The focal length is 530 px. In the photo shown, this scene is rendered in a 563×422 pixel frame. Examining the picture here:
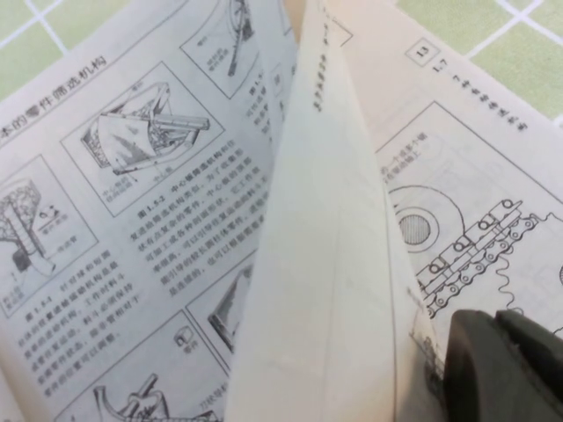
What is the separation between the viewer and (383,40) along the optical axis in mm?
188

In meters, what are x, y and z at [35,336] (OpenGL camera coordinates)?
(-0.080, -0.039, -0.178)

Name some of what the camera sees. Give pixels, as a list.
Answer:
- page (325, 291)

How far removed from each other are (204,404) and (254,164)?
0.262ft

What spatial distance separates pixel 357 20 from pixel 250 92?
1.84 inches

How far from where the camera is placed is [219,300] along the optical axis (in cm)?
16.9

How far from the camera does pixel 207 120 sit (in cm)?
19.6

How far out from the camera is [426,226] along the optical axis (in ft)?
0.529

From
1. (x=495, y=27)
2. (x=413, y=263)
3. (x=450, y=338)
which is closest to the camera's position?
(x=450, y=338)

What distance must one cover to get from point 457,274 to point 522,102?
59 millimetres

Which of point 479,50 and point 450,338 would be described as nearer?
point 450,338

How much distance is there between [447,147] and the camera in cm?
16.8

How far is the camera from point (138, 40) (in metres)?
0.221

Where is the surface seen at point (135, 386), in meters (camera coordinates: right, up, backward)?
(-0.044, -0.052, -0.164)

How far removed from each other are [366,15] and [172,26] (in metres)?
0.079

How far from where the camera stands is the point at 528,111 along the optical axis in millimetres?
164

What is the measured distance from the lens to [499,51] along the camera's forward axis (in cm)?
19.2

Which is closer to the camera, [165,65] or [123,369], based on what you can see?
[123,369]
